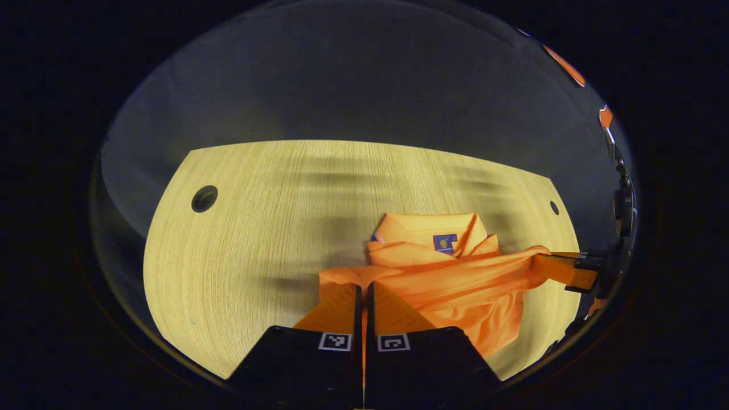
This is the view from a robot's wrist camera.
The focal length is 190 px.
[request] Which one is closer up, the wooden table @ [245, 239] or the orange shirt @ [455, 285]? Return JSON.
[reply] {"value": "orange shirt"}
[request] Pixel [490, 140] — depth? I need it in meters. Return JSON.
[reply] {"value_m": 0.292}
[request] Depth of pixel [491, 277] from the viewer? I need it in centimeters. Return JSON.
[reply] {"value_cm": 19.0}
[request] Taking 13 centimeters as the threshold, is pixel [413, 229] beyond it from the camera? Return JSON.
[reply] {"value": true}
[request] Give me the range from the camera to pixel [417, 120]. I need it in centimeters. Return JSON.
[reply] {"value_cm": 26.5}
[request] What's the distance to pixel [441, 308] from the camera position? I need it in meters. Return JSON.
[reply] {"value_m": 0.169}
